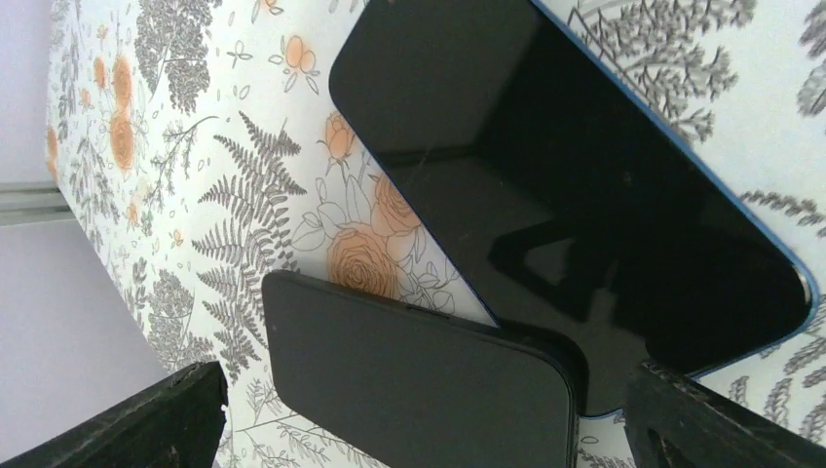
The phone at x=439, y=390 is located 5.8 cm from the end effector's fingertips.
